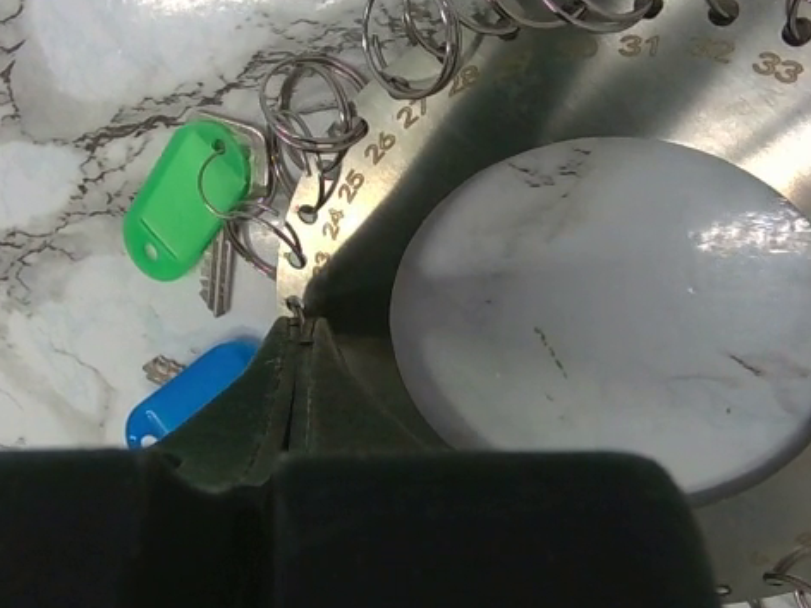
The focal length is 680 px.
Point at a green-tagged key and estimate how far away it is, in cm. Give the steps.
Position in the image: (172, 225)
Edges: (147, 177), (222, 223)
Span in the image = √((222 − 147)² + (223 − 177)²) = 88 px
Physical span ≈ 2.2 cm
Distance from the camera = focal length × physical span ÷ span in the image = 680 × 2.2 ÷ 88 = 17.0 cm
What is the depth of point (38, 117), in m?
0.177
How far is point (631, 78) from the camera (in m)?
0.120
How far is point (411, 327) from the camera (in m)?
0.158
